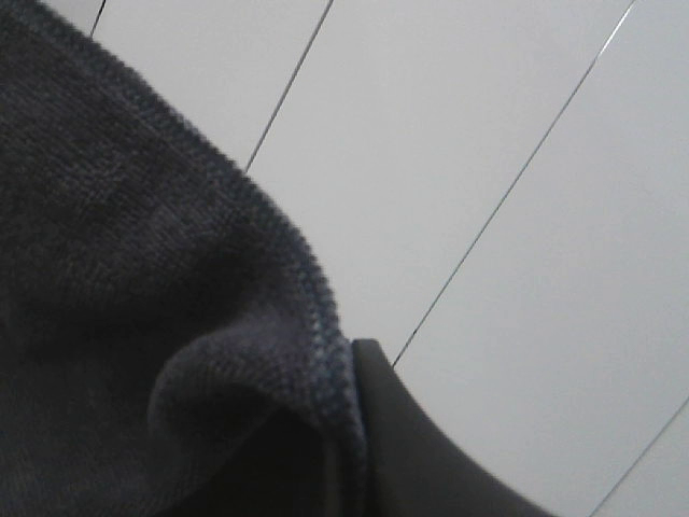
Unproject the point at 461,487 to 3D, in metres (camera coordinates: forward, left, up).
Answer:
(0.066, -0.014, -0.030)

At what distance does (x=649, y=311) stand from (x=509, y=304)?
0.686 ft

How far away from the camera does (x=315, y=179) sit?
89.0cm

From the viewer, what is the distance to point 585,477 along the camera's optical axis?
93.1cm

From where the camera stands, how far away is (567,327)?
0.88 meters

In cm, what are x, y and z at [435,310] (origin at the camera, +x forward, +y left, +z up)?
(91.2, -15.4, -12.0)

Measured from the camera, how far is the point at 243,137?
0.89m

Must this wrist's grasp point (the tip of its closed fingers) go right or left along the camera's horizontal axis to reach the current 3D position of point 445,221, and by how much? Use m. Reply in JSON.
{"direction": "right", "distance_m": 0.163}

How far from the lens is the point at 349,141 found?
865 millimetres

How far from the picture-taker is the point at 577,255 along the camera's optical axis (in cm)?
84.9

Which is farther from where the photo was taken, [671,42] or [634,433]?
[634,433]

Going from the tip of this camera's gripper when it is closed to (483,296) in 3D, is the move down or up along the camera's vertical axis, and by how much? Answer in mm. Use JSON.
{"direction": "down", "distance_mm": 62}

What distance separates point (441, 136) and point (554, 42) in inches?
7.98

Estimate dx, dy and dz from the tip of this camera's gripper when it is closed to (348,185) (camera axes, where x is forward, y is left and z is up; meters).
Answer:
(0.763, -0.006, 0.121)

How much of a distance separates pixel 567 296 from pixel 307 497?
883mm

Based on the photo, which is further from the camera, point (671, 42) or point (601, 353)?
point (601, 353)

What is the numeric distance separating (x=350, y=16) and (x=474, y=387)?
25.07 inches

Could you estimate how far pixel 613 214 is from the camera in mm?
826

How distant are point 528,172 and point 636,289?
249 millimetres

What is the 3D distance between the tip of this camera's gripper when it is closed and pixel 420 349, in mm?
836

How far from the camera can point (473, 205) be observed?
859 millimetres

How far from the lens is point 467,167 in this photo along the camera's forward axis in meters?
0.84

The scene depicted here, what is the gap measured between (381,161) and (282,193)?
176mm

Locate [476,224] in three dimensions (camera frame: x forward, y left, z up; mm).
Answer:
(865, -211, 25)
